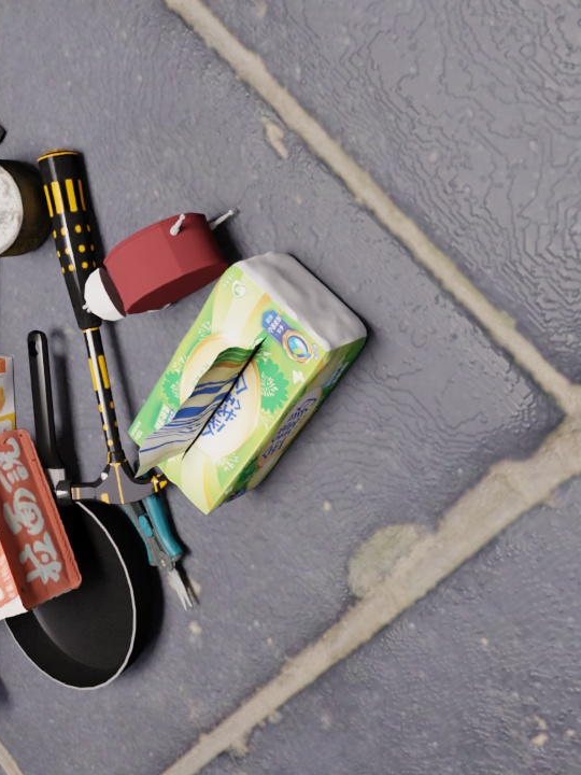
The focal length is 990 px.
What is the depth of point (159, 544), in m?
0.912
